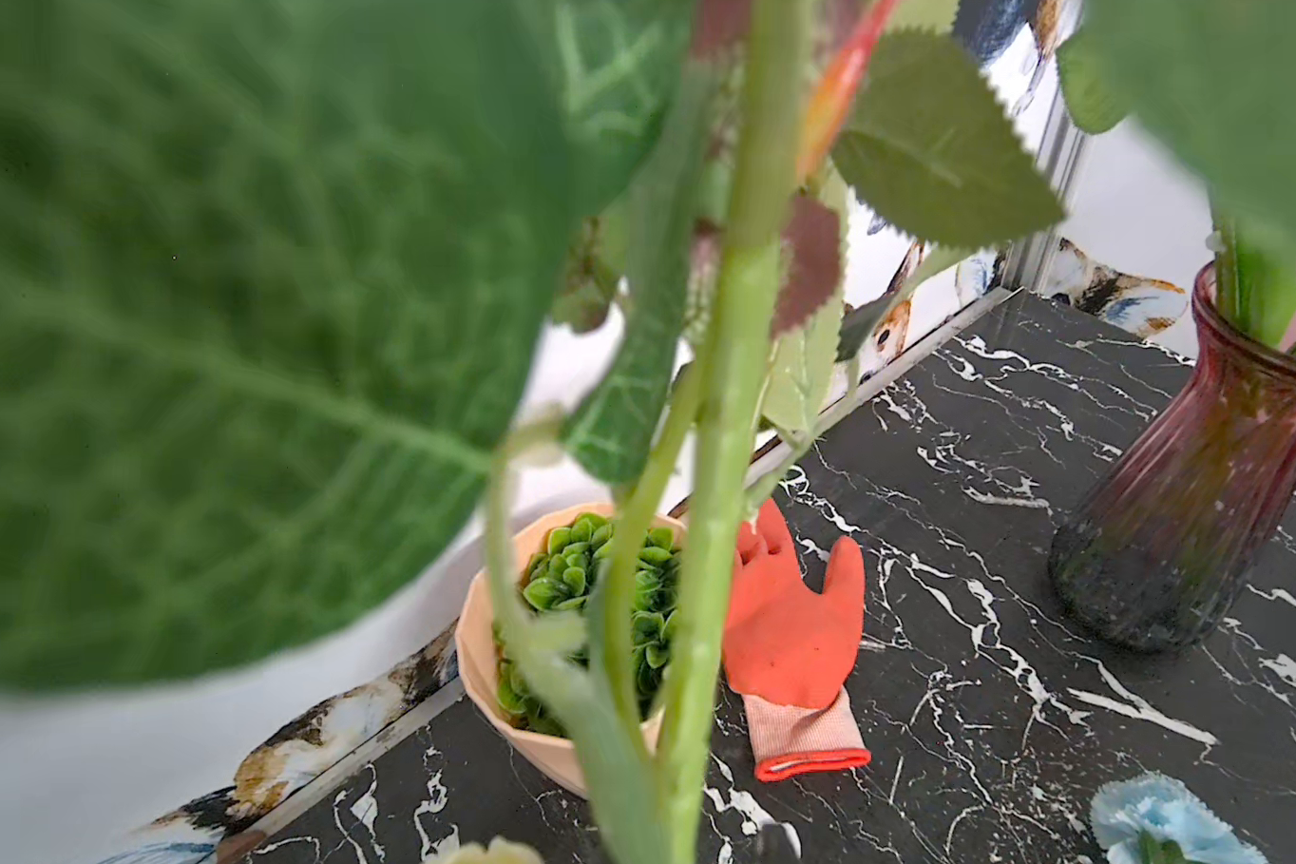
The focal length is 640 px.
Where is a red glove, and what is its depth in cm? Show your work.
Position in the image: (791, 633)
Endpoints: (791, 537), (798, 774)
Size in pixels = sqrt((798 - 791)^2 + (774 - 537)^2) = 237 px
Actual size: about 15.6 cm
Distance from the camera = focal length * actual size / size in pixels = 640 * 15.6 / 237 = 42.1 cm
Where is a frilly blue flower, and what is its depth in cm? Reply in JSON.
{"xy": [1153, 807], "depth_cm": 30.7}
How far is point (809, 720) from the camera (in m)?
0.392
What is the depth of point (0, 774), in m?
0.290
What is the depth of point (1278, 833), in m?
0.346
